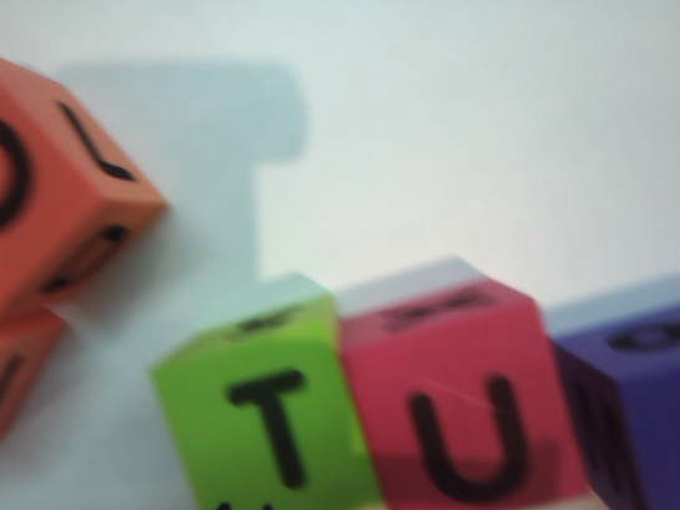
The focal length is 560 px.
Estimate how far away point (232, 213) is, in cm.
19.0
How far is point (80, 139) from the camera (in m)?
0.163
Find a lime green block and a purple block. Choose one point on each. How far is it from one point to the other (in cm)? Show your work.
Lime green block: at (257, 402), depth ~ 14.7 cm
Purple block: at (625, 367), depth ~ 14.1 cm
Difference in the image plane ~ 9.2 cm
Depth difference = 14.7 - 14.1 = 0.6 cm
Distance = sqrt(difference in the image plane**2 + depth difference**2) = sqrt(9.2**2 + 0.6**2) = 9.2 cm
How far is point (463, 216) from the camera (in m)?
0.182
